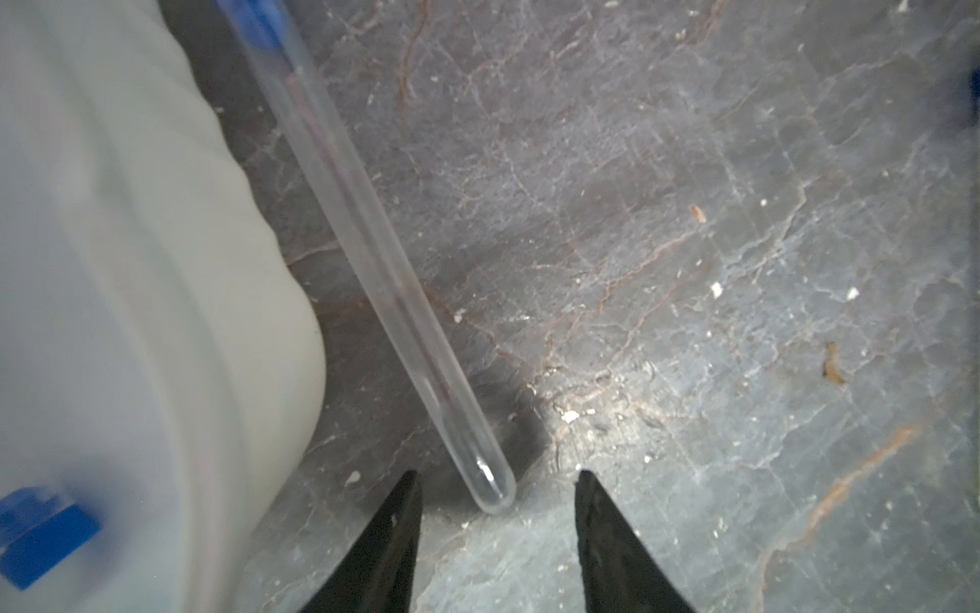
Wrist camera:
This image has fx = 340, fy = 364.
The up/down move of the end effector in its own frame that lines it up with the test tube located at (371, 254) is 0.053 m up.
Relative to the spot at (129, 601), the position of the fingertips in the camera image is higher.
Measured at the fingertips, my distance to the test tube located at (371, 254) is 0.073 m.
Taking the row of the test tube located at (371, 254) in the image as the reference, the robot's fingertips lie below it.
